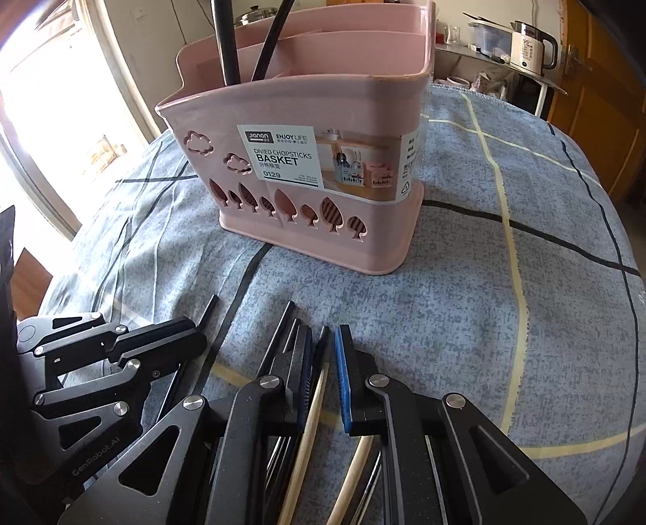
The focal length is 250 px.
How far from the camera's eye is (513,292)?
0.12 meters

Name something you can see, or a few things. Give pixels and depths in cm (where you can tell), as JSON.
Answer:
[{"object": "pale wooden chopstick", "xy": [311, 412]}, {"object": "black chopstick", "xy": [321, 351], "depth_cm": 12.4}, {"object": "kettle", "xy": [533, 45]}, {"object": "wooden door", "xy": [598, 101]}]

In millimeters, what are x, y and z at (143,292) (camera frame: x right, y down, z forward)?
(-143, 17, 163)

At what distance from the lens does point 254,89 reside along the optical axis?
0.235ft

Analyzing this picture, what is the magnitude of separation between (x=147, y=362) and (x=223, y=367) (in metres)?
0.04

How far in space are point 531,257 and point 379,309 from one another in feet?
0.39

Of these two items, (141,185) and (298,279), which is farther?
(141,185)

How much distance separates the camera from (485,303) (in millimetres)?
120

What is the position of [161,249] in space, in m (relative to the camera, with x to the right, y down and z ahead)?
(-0.137, -0.019, 0.180)

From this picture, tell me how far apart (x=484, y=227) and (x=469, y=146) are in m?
0.12

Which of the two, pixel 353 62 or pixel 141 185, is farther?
pixel 141 185

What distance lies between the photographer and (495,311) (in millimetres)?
116

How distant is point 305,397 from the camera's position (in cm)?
7.6

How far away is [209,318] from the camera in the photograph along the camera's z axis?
0.14 meters

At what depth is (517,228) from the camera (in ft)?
0.46

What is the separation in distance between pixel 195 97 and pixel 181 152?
0.834 feet

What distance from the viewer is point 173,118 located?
3.93 inches

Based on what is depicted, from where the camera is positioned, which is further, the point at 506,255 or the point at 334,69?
the point at 506,255
